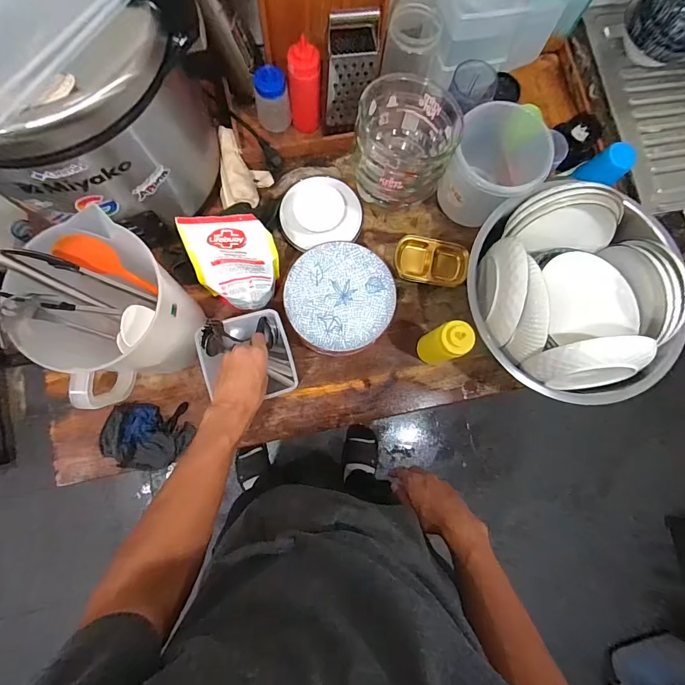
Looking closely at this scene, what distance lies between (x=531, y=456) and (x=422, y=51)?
1610 mm

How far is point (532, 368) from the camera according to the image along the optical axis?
2.082 ft

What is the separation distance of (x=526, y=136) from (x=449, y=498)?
63.5cm

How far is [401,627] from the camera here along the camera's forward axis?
0.299 m

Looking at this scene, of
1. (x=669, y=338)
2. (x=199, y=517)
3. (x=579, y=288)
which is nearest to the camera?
(x=199, y=517)

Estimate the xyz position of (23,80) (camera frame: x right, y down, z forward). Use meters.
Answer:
(-0.328, -0.270, 0.402)

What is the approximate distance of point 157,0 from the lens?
1.535 ft

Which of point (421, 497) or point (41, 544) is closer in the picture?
point (421, 497)

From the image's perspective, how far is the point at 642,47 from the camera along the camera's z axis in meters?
0.781

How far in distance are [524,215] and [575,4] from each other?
481 millimetres

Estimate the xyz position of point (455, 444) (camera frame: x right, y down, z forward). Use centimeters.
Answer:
(42.7, 38.6, 148.3)

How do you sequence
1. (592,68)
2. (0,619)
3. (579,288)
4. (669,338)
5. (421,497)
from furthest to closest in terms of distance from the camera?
(0,619)
(592,68)
(579,288)
(669,338)
(421,497)

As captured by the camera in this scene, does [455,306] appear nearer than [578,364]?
No

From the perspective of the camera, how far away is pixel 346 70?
0.674 m

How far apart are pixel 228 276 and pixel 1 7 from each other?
0.392 meters

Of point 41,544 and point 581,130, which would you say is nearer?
point 581,130

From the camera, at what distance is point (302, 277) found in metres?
0.720

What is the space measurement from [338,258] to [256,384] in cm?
29.9

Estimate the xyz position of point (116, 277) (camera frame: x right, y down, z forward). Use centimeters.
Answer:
(-34.3, -9.9, 59.4)

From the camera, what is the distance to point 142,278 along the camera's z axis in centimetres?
61.2

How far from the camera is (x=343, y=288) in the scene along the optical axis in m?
0.731

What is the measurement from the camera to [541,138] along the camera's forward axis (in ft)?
2.237

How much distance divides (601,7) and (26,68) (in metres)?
1.071
